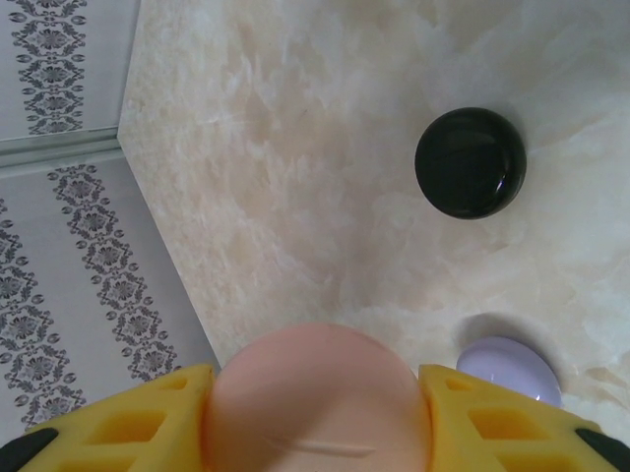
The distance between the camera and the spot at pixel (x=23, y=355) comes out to 515 mm.
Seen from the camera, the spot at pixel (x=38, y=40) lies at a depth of 429 mm.
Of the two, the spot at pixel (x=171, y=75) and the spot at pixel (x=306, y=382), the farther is the spot at pixel (x=171, y=75).
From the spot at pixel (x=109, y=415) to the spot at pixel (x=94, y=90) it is 597 mm.
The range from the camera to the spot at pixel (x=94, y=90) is 541 mm.
